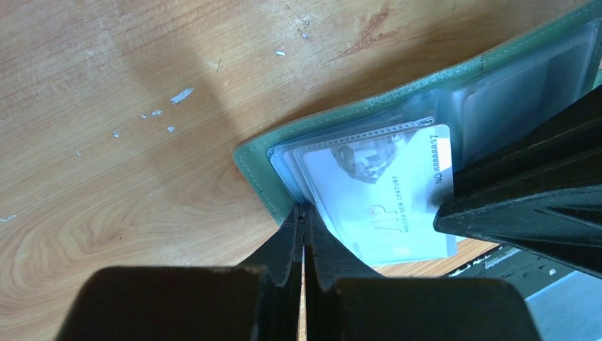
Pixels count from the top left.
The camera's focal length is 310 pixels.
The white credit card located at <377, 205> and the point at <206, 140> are 7.6 cm apart.
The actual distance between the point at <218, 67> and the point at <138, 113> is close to 3.2 cm.
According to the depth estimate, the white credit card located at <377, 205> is 13.5 cm from the camera.
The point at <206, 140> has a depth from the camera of 11.9 cm.
